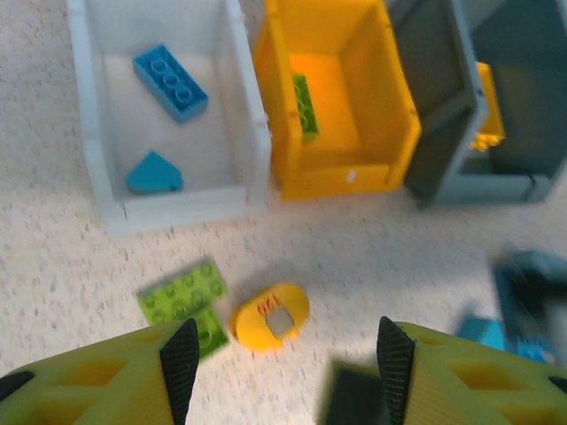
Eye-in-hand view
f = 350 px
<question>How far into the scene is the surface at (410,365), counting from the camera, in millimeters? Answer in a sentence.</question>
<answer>The camera's distance to the surface at (410,365) comes out to 72 millimetres.</answer>
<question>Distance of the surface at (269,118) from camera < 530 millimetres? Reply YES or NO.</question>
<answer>YES.</answer>
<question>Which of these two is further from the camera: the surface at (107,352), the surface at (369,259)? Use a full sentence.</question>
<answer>Ranking the surface at (107,352) and the surface at (369,259) by depth, the farther comes out as the surface at (369,259).</answer>
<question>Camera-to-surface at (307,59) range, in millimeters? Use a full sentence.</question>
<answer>From the viewpoint of this photo, the surface at (307,59) is 368 millimetres away.</answer>
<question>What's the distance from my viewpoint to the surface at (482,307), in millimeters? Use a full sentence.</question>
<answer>Relative to the camera, the surface at (482,307) sits at a depth of 367 millimetres.</answer>
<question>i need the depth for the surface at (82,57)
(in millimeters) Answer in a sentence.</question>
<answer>The camera's distance to the surface at (82,57) comes out to 222 millimetres.</answer>
